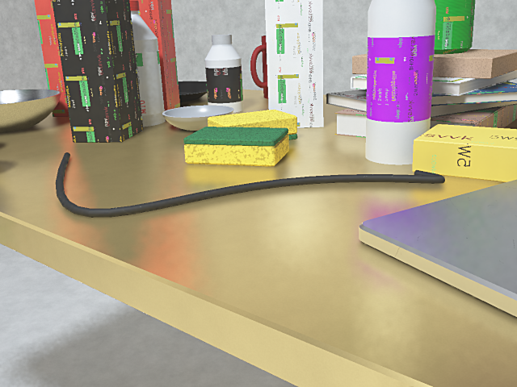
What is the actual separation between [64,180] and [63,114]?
0.382m

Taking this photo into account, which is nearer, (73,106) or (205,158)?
(205,158)

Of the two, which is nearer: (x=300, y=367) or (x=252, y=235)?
(x=300, y=367)

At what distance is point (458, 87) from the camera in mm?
573

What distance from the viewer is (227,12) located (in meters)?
3.342

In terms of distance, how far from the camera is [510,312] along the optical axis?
257 millimetres

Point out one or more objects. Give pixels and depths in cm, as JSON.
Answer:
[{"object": "bowl", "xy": [195, 112], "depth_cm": 76.6}, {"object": "sponge", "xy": [237, 146], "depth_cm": 53.2}]

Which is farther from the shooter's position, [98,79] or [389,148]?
[98,79]

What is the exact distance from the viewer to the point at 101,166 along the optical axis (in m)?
0.558

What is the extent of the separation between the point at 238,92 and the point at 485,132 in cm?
41.9

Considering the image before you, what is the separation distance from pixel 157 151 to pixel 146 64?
178 millimetres

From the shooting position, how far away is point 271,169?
51.9 centimetres

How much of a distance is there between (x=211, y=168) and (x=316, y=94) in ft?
0.703

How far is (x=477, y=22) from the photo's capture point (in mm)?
2851

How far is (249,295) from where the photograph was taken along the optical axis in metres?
0.289

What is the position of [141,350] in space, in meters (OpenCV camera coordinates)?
(-0.309, 0.416, 1.467)

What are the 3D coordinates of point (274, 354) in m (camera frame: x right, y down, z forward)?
(0.008, 0.077, 0.265)

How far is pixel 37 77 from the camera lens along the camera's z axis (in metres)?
3.956
